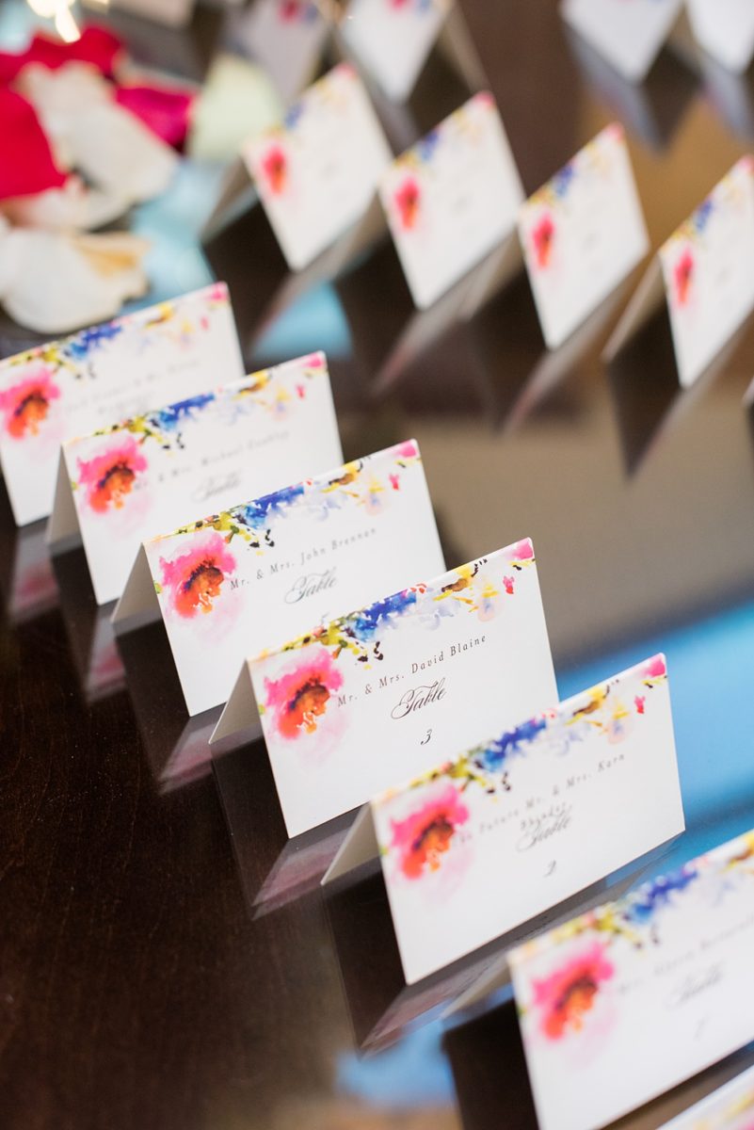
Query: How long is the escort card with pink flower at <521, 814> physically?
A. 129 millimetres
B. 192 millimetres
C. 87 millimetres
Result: C. 87 millimetres
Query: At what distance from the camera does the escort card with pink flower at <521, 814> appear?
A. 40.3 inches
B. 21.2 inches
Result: B. 21.2 inches
